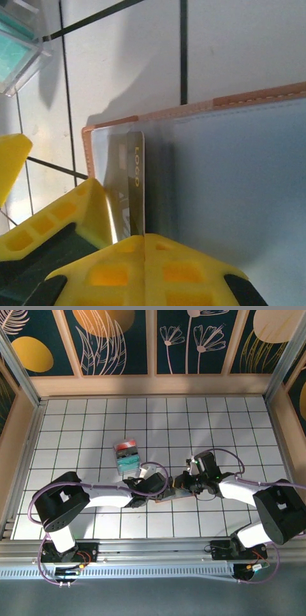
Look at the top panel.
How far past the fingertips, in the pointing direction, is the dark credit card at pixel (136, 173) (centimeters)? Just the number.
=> 2.8
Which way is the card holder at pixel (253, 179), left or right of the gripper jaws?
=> right
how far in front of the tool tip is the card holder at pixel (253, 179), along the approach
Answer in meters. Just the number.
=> 0.008
